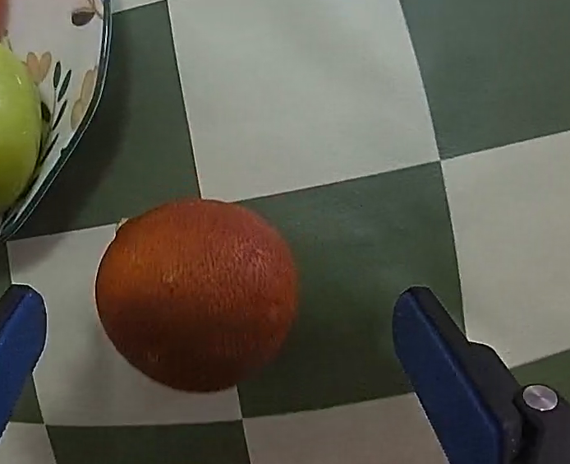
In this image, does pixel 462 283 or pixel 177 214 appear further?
pixel 462 283

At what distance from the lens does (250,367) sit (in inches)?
5.07

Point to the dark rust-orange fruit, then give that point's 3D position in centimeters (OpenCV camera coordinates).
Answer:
(197,294), at (-2.0, 1.5, 11.9)

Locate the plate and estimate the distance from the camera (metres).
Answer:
(90, 58), 0.141 metres

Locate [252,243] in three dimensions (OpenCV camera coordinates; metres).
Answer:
(-0.008, 0.003, 0.127)

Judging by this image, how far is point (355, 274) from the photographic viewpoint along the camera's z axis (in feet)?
0.541

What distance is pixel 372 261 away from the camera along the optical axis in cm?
16.4

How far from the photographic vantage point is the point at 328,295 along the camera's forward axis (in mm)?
166

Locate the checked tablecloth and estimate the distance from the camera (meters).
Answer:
(304,58), 0.161 meters

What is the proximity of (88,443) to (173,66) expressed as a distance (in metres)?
0.147

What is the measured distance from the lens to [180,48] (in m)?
0.164

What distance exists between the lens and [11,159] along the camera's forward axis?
12.5 centimetres

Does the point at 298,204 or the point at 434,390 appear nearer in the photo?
the point at 434,390

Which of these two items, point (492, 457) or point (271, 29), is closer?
point (492, 457)

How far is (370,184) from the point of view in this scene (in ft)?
0.534

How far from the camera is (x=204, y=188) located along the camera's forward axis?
0.167 m

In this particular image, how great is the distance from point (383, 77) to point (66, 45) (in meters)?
0.109

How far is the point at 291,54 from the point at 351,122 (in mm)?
30

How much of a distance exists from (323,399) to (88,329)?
0.087m

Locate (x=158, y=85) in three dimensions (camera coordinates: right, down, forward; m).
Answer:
(-0.043, -0.050, 0.166)
